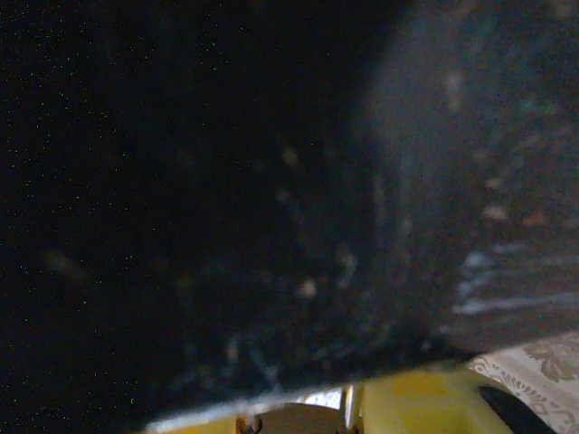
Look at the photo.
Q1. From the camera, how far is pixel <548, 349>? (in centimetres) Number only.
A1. 40.5

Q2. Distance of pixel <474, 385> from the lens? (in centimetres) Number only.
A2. 6.3

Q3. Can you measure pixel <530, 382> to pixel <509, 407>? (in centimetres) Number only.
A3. 46.2

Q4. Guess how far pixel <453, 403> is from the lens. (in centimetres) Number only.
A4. 5.9

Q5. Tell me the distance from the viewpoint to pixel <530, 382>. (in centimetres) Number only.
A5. 41.2

